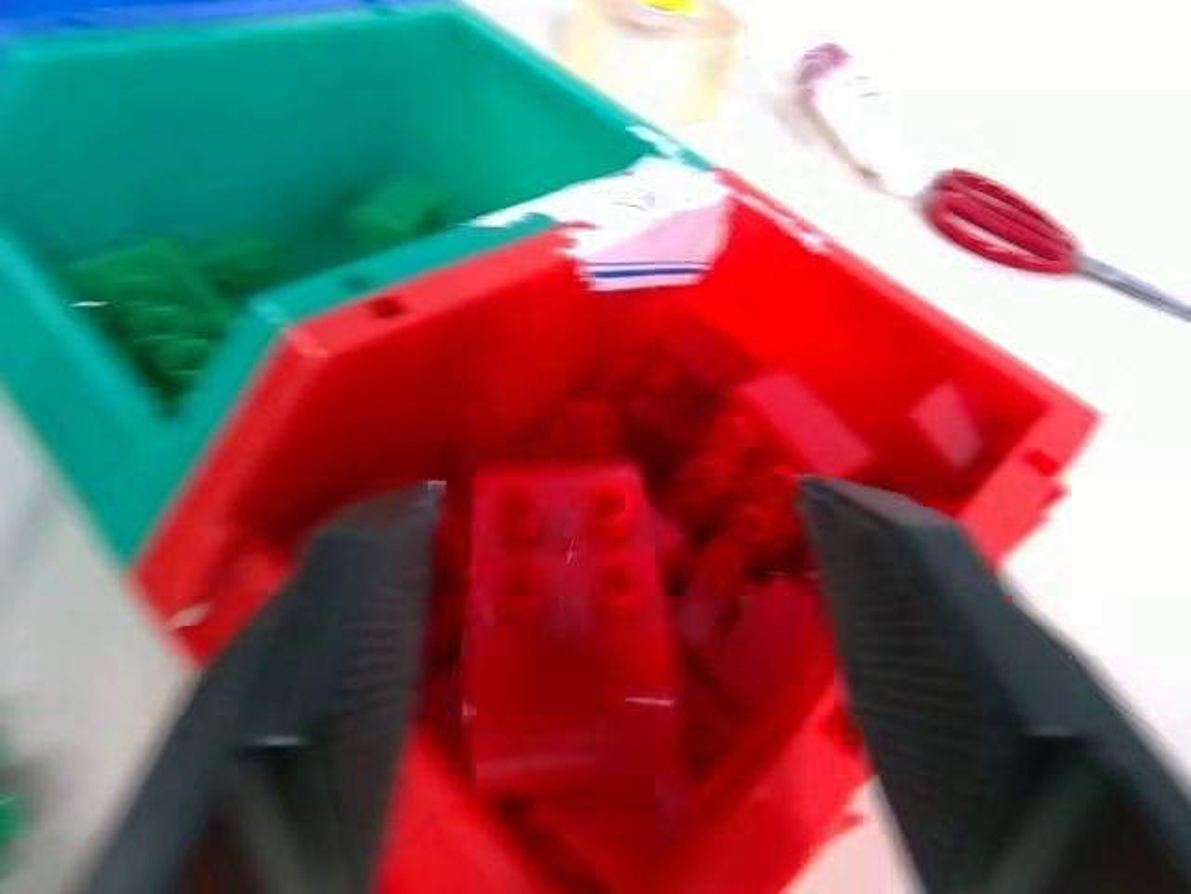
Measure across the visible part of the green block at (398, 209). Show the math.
Real size: about 3.5 cm
Edges: (350, 230), (439, 193)
Apparent size = sqrt((439 - 350)^2 + (230 - 193)^2) = 96 px
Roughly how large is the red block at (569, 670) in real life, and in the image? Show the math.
Real size: about 5.6 cm
Edges: (552, 474), (580, 784)
Apparent size = sqrt((580 - 552)^2 + (784 - 474)^2) = 311 px
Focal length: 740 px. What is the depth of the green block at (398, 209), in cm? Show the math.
Distance = focal length * real size / apparent size = 740 * 3.5 / 96 = 27.0 cm
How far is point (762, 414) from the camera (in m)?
0.172
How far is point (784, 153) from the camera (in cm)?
43.3
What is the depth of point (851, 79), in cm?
44.9
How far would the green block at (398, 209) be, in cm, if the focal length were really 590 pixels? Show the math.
Distance = focal length * real size / apparent size = 590 * 3.5 / 96 = 21.5 cm
